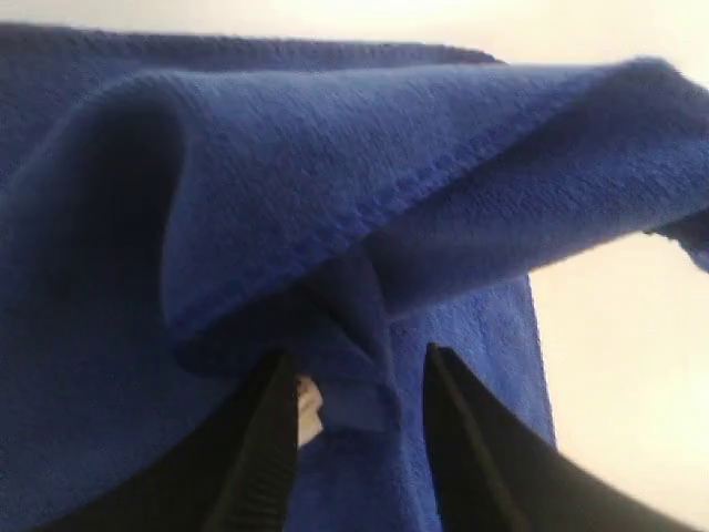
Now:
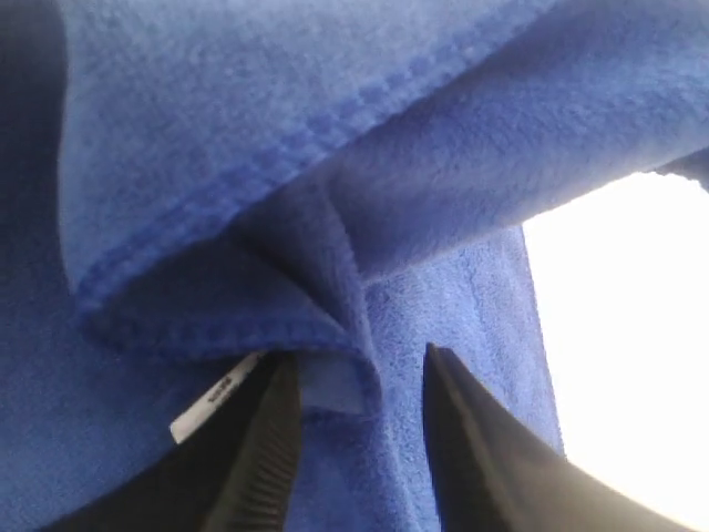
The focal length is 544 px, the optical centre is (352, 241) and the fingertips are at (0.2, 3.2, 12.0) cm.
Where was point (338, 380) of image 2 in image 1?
[363, 402]
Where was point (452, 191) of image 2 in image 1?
[467, 250]
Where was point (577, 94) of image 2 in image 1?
[571, 178]
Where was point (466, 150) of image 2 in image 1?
[480, 219]
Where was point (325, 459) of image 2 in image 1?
[347, 471]
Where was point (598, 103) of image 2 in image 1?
[588, 185]
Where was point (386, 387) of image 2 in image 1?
[402, 411]
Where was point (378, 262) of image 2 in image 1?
[402, 303]
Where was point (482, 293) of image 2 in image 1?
[488, 328]
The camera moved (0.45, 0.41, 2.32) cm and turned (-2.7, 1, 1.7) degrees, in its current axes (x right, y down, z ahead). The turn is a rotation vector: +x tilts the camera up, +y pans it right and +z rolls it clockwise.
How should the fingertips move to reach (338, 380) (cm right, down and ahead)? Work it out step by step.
In image 1: (363, 402)
Lens distortion: small
Corrected for the turn = (363, 402) rotated by (2.7, -1, -1.7) degrees = (358, 374)
Shift in x = 358 − 338 = 20 px
Pixels from centre = 358 − 352 = 6 px
Depth = (focal length × move right − pixels from centre × move ahead) / shift = (544 × 0.45 − 6 × 2.32) / 20 = (244.8 − 13.92) / 20 = 230.88 / 20 = 11.5 cm
Right of the camera = (x − centre x) × depth / focal length = (338 − 352) × 11.5 / 544 = -0.3 cm
Down from the camera = (y − centre y) × depth / focal length = (380 − 241) × 11.5 / 544 = 2.9 cm
Offset = (right, down, depth) − fingertips = (-0.3, 2.9, 11.5) − (0.2, 3.2, 12.0) = (-0.5, -0.3, -0.5) cm
If I closed now, would that point be between the fingertips? yes
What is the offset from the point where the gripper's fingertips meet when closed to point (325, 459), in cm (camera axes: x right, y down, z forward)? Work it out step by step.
In image 1: (347, 471)
Lens distortion: small
Corrected for the turn = (347, 471) rotated by (2.7, -1, -1.7) degrees = (344, 442)
Shift in x = 344 − 325 = 19 px
Pixels from centre = 344 − 352 = -8 px
Depth = (focal length × move right − pixels from centre × move ahead) / shift = (544 × 0.45 − (-8) × 2.32) / 19 = (244.8 − (-18.56)) / 19 = 263.36 / 19 = 13.9 cm
Right of the camera = (x − centre x) × depth / focal length = (325 − 352) × 13.9 / 544 = -0.7 cm
Down from the camera = (y − centre y) × depth / focal length = (459 − 241) × 13.9 / 544 = 5.6 cm
Offset = (right, down, depth) − fingertips = (-0.7, 5.6, 13.9) − (0.2, 3.2, 12.0) = (-0.9, 2.4, 1.9) cm
If I closed now, would that point be between the fingertips? no
